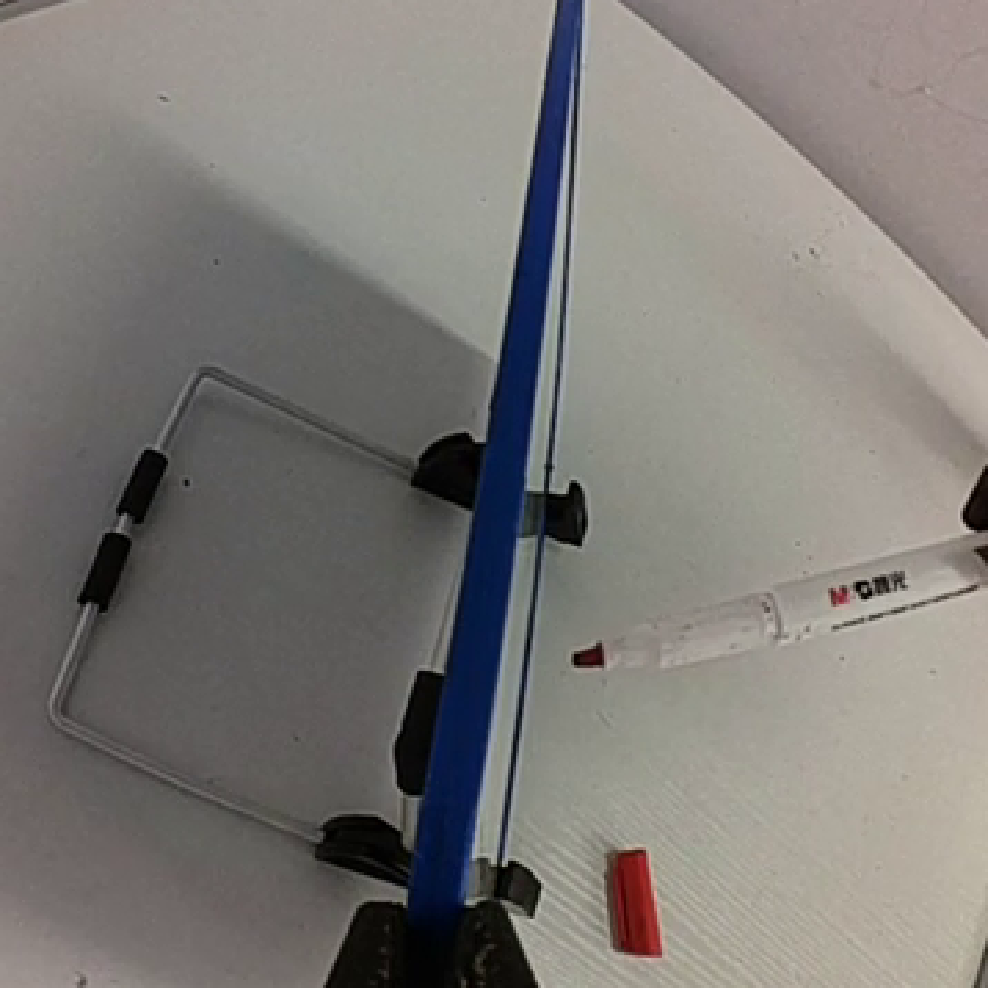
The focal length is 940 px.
Distance from the fingertips to the marker at (914, 580): 10 cm.
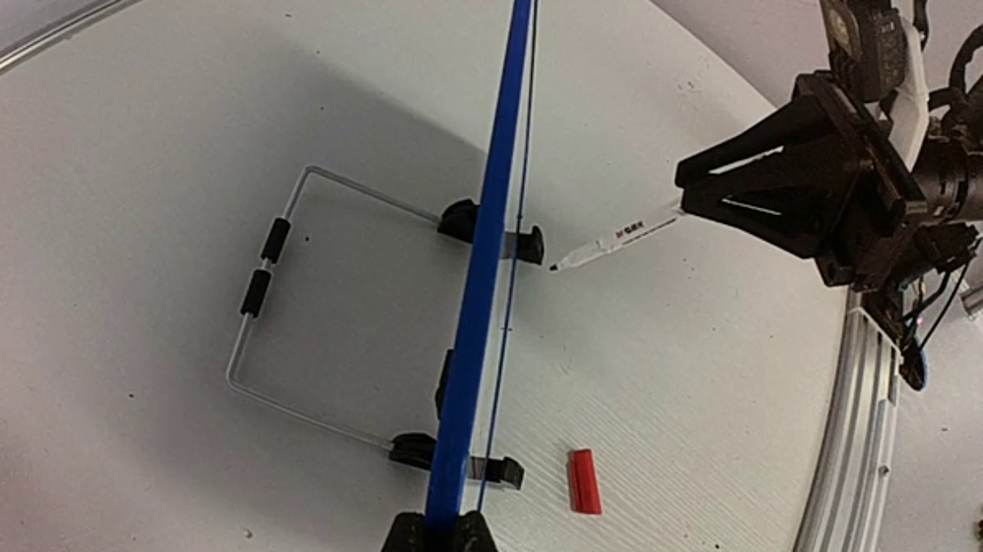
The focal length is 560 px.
Distance from the fingertips to the white marker: 20 cm.
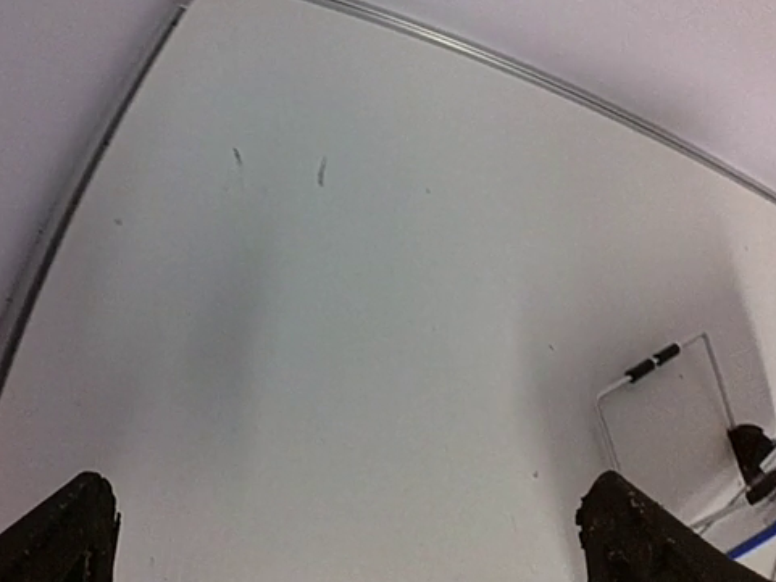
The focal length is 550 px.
Distance from the fingertips to the whiteboard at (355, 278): 28 cm.
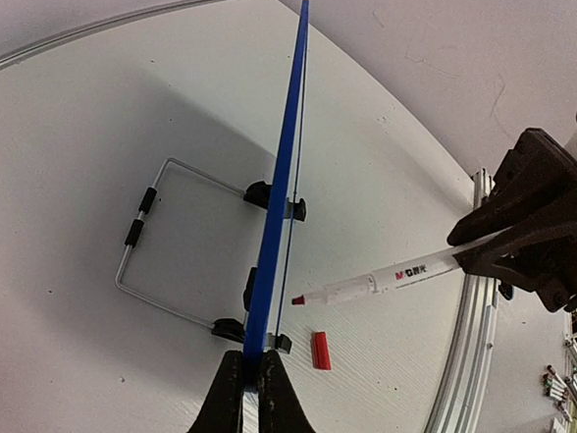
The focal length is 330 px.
Distance from the fingertips to the marker at (403, 275): 7 cm.
